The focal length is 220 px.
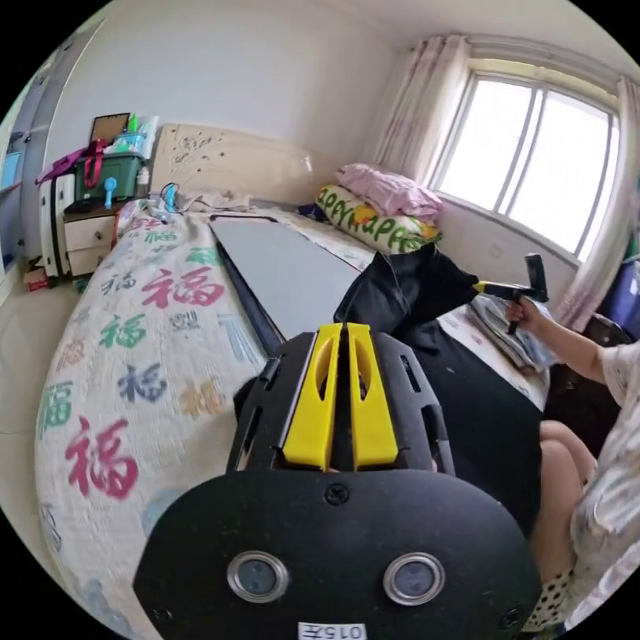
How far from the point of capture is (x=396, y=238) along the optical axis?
48.15 inches

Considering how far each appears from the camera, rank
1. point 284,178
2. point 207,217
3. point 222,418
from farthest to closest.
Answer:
point 284,178 > point 207,217 > point 222,418

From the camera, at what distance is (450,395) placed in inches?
14.19

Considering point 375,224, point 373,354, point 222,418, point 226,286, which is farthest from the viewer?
point 375,224

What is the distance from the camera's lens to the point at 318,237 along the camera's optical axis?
1192mm

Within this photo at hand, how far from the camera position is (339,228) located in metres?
1.60

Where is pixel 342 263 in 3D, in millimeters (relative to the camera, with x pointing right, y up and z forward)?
(86, 219, 843)

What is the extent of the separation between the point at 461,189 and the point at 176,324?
214.8 centimetres

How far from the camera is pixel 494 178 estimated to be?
1179mm

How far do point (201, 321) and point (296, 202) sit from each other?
1.79 meters

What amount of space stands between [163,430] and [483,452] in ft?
1.54

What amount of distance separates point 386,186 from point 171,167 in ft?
5.03

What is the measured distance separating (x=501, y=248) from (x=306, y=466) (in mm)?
1692

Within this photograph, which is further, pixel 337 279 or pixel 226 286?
pixel 337 279

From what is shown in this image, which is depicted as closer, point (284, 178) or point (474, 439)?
point (474, 439)

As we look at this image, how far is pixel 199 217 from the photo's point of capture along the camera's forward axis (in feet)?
3.44

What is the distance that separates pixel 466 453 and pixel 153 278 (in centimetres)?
77.1

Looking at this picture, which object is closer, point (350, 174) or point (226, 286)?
point (226, 286)

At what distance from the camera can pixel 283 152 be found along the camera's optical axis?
156.0cm

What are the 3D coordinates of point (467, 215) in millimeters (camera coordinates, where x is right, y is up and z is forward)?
(1040, 756, 1256)

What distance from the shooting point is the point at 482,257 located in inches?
49.03

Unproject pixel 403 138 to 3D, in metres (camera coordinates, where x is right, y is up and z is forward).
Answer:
(0.687, 1.583, 1.446)

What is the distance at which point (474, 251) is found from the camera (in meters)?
1.28
